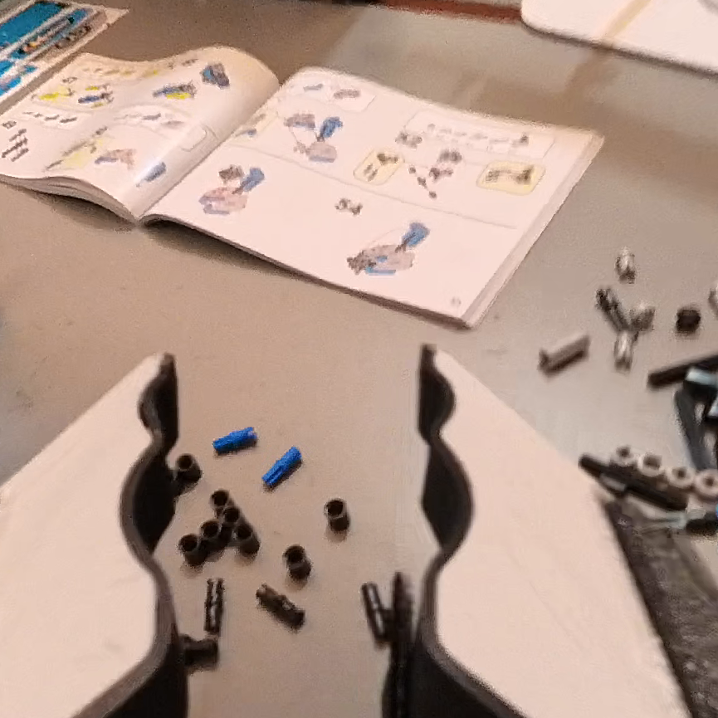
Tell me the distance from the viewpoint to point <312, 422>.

around 24.0 centimetres

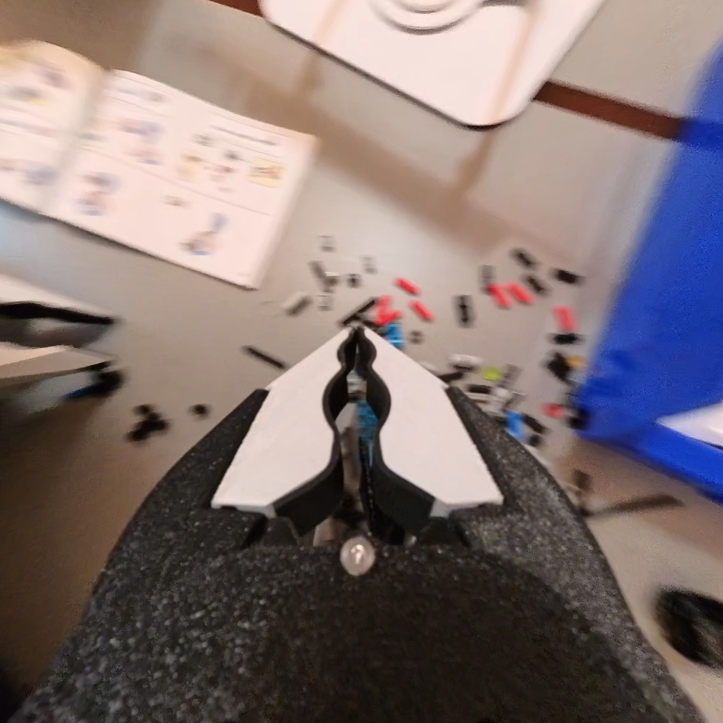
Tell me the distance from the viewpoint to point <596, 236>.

around 19.8 centimetres

